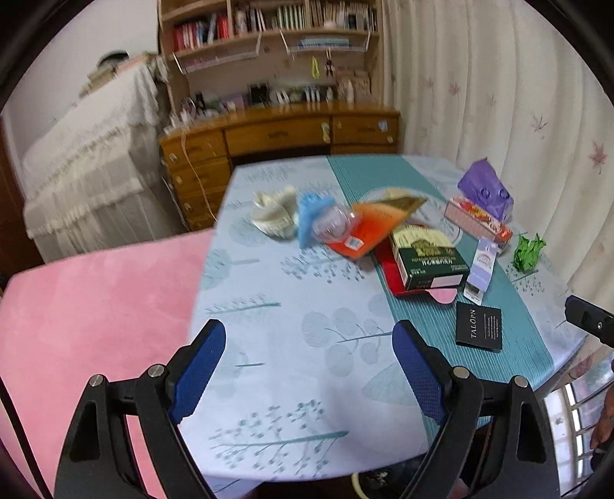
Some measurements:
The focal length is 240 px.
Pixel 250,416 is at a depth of 18.4 cm.
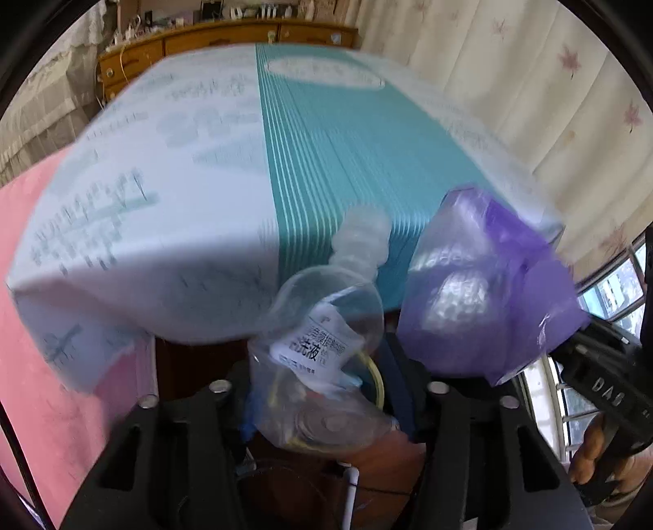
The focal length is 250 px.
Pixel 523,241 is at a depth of 9.7 cm.
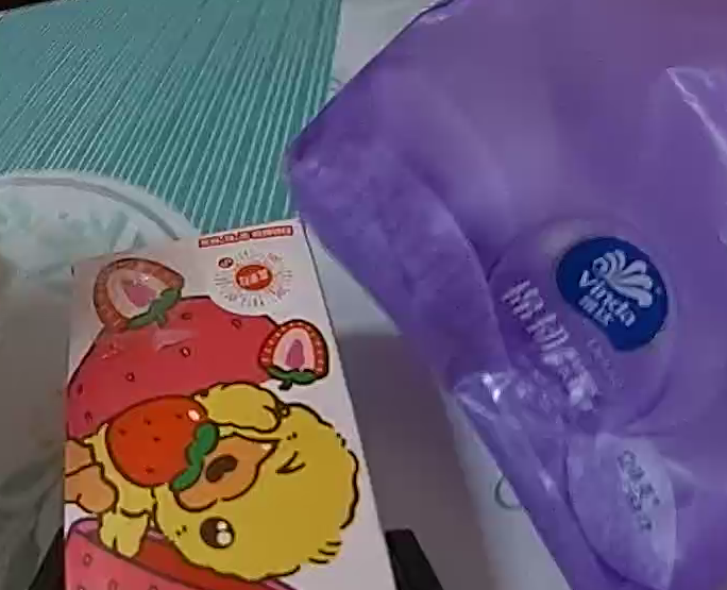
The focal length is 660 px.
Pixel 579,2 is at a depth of 10.8 cm.
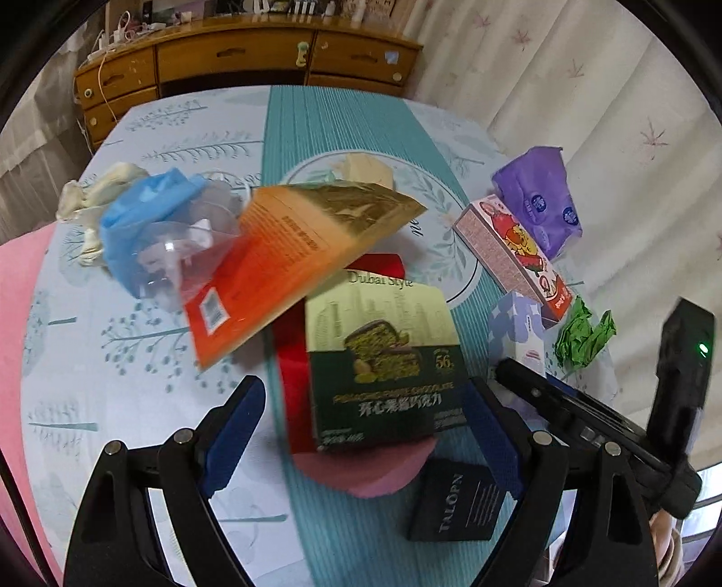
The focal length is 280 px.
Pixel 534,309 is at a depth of 19.5 cm.
